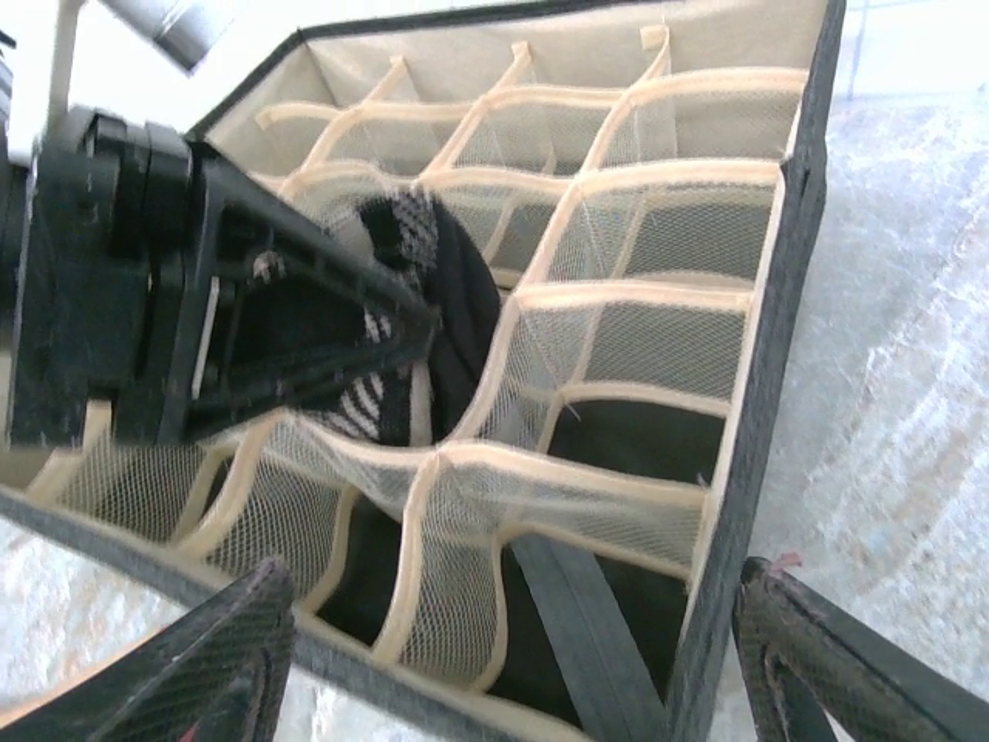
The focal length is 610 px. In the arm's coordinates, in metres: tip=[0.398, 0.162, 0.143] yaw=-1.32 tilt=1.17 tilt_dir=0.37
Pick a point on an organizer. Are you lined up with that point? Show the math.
Organizer: at (773, 309)
Going straight down, the gripper lands at: (623, 733)
Gap right in the picture ≈ 0.062 m
Gap up in the picture ≈ 0.081 m
Picture right, in the arm's axes = (cos(yaw), sin(yaw)) = (cos(-1.32), sin(-1.32)) = (0.248, -0.969)
Picture up, in the arm's axes = (-sin(yaw), cos(yaw)) = (0.969, 0.248)
Move = gap right × picture right + gap up × picture up = 0.062 × (0.248, -0.969) + 0.081 × (0.969, 0.248) = (0.094, -0.040) m
Target = tip + move = (0.398, 0.162) + (0.094, -0.040) = (0.492, 0.122) m
Distance to move = √(0.094² + (-0.040)²) = 0.102 m
Lined up (within 0.02 m)? 0.102 ≥ 0.02, so no
